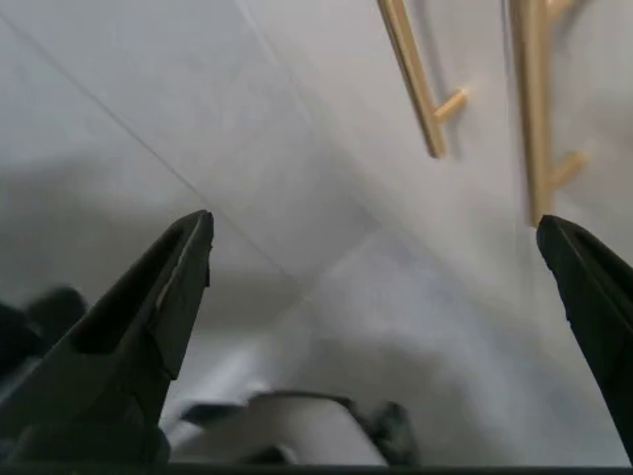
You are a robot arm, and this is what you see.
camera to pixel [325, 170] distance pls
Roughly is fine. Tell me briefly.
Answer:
The camera is 73 centimetres from pixel [325, 170].
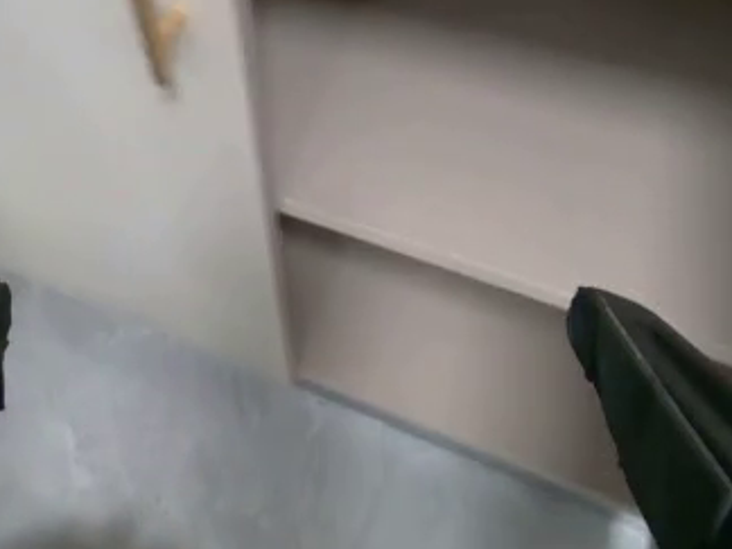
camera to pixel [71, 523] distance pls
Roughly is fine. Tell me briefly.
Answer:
The camera is 82 centimetres from pixel [71, 523].
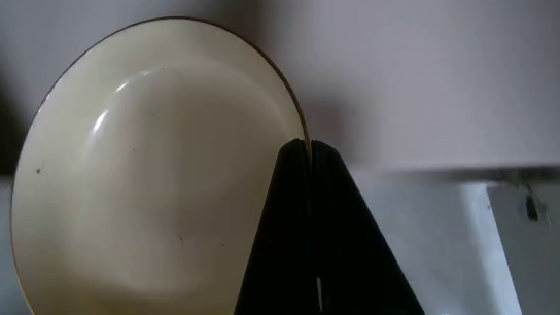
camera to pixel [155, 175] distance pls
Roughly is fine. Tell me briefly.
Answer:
The camera is 19 centimetres from pixel [155, 175].
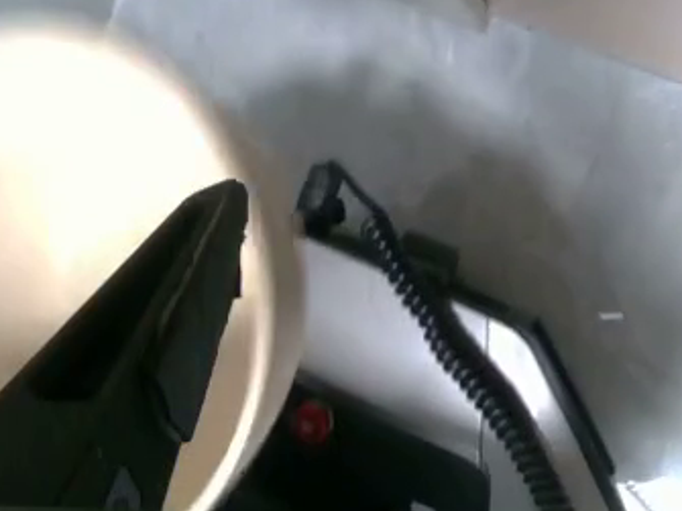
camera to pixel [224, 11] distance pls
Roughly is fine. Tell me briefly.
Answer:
The camera is 74 centimetres from pixel [224, 11].
